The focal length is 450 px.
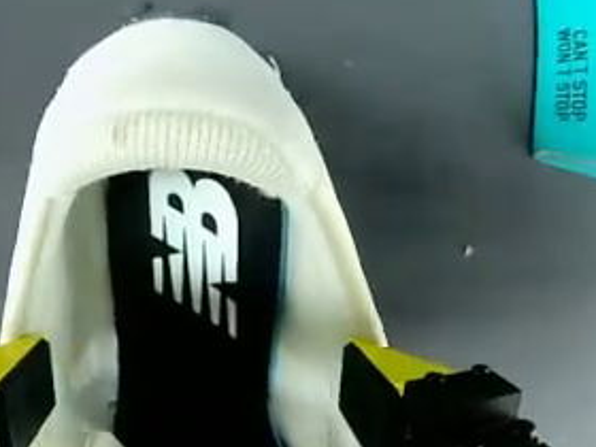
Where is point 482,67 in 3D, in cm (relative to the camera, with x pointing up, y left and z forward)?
(7.6, -9.8, 20.8)

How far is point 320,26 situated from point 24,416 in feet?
0.574

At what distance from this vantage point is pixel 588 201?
10.08 inches

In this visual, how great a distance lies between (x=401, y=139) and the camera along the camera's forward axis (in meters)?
0.201

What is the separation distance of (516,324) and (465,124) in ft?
0.426

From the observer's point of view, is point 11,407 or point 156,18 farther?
point 156,18

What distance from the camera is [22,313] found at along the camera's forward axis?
0.310ft

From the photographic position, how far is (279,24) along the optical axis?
6.80 inches

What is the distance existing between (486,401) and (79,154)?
3.72 inches

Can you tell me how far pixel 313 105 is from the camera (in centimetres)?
18.4

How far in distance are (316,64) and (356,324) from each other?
0.113m

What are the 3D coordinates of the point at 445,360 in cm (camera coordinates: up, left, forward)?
(-7.8, -8.6, 24.0)

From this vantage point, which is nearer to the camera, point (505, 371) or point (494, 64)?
point (494, 64)

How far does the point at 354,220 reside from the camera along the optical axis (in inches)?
7.93

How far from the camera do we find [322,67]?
182 mm

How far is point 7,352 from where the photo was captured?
0.276 feet

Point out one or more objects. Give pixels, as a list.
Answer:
- black insole (196,301)
- sneaker (73,324)

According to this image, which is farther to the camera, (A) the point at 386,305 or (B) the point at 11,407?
(A) the point at 386,305
